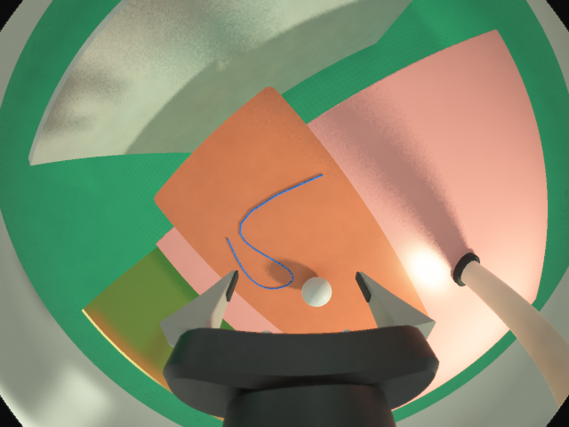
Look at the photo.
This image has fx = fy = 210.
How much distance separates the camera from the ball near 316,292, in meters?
about 0.344 meters
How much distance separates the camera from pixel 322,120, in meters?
about 0.318 meters
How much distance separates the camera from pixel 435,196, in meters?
about 0.344 meters
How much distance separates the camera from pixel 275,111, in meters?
about 0.315 meters
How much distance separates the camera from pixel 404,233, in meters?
about 0.366 meters
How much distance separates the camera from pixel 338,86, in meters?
about 0.896 meters
